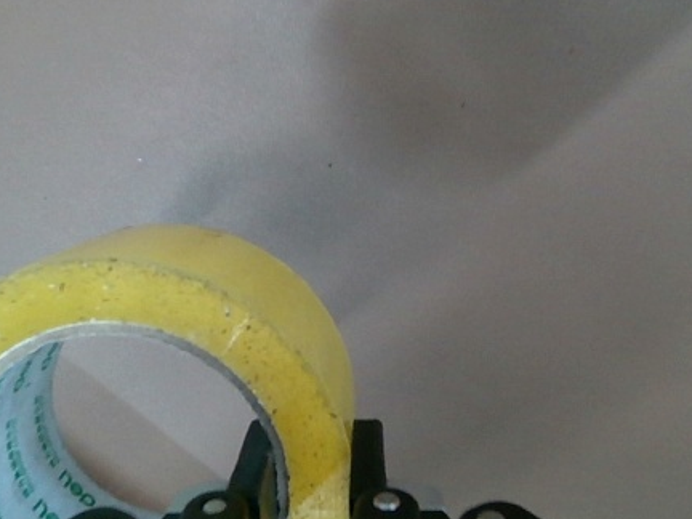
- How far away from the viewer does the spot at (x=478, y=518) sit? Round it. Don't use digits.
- Four inches.
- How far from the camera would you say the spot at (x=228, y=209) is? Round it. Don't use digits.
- Thirteen inches.
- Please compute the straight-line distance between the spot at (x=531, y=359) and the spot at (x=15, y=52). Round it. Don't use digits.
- Thirteen inches.
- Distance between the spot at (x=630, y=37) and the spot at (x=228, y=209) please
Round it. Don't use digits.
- Eight inches.
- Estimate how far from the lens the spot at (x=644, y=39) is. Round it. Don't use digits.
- Ten inches.
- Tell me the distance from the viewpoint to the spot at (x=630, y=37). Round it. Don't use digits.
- Ten inches.
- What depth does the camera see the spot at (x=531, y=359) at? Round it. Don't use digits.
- Fourteen inches.
